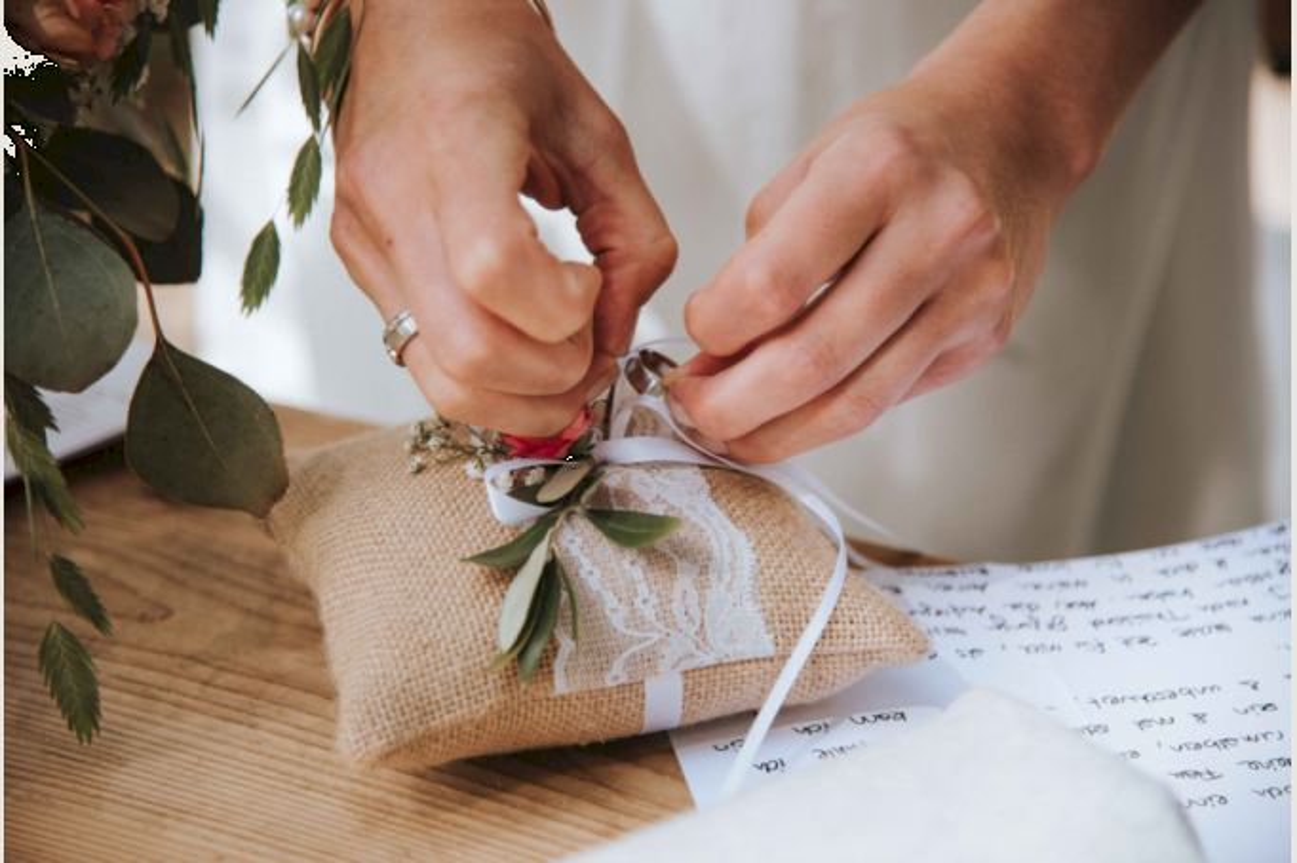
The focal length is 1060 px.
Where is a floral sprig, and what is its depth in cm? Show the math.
Location: (539, 538)
Opposite edges: (518, 436), (577, 660)
Size in pixels = sqrt((577 - 518)**2 + (660 - 436)**2) = 232 px
Physical size ~ 6.7 cm
Distance from the camera = focal length * physical size / size in pixels = 1060 * 6.7 / 232 = 30.6 cm
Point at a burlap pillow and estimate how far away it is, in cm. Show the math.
Location: (622, 605)
Opposite edges: (297, 576), (925, 639)
Size in pixels = sqrt((925 - 297)**2 + (639 - 576)**2) = 631 px
Physical size ~ 18.5 cm
Distance from the camera = focal length * physical size / size in pixels = 1060 * 18.5 / 631 = 31.1 cm
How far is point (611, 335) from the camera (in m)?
0.31
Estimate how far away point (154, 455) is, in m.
0.29
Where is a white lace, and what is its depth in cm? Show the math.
Location: (658, 586)
Opposite edges: (605, 687), (706, 479)
Size in pixels = sqrt((706 - 605)**2 + (687 - 479)**2) = 231 px
Physical size ~ 6.7 cm
Distance from the camera = focal length * physical size / size in pixels = 1060 * 6.7 / 231 = 30.7 cm
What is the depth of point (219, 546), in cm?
39.4
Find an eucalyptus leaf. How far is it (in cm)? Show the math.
Location: (204, 436)
Opposite edges: (139, 377), (274, 500)
Size in pixels = sqrt((274 - 139)**2 + (500 - 377)**2) = 183 px
Physical size ~ 5.2 cm
Distance from the camera = focal length * physical size / size in pixels = 1060 * 5.2 / 183 = 30.1 cm
